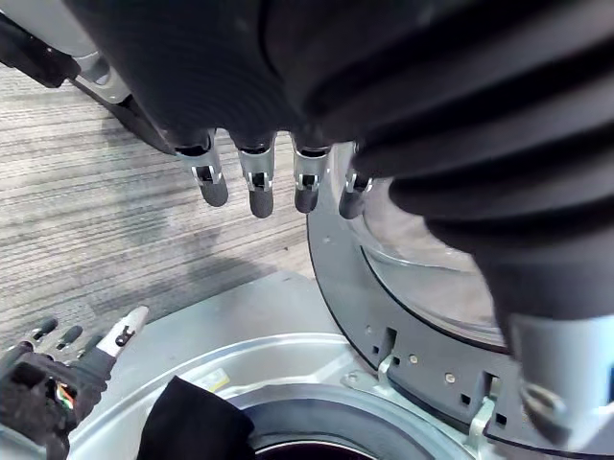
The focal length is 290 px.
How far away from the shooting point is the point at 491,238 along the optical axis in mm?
64

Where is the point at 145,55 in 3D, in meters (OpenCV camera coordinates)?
(-0.039, -0.042, 0.067)

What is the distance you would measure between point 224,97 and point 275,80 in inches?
0.64

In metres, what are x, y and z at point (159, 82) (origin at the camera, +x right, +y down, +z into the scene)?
(-0.040, -0.040, 0.075)

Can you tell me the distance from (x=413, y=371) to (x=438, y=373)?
0.087ft

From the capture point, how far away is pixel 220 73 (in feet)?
0.241

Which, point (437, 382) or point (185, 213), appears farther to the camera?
point (185, 213)

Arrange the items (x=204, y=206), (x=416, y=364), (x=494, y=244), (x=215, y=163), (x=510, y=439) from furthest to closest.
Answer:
(x=204, y=206)
(x=416, y=364)
(x=510, y=439)
(x=215, y=163)
(x=494, y=244)

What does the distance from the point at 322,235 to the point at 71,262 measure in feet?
1.306

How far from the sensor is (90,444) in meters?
0.305

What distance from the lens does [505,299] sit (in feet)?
0.237

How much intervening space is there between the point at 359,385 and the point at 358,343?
46 mm

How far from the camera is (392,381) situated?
1.037 ft

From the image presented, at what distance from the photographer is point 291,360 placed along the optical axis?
0.364 meters

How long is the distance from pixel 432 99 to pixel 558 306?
53mm

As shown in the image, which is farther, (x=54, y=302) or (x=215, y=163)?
(x=54, y=302)

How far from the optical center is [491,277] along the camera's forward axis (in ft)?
0.231

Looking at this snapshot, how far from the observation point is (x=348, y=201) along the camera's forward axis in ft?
0.513

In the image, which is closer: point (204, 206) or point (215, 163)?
point (215, 163)

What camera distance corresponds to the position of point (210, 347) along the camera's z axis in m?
0.408

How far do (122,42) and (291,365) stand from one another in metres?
0.359

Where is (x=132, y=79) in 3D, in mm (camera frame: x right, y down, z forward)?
(-47, -41, 75)

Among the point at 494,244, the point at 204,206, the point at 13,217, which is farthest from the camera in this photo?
the point at 204,206
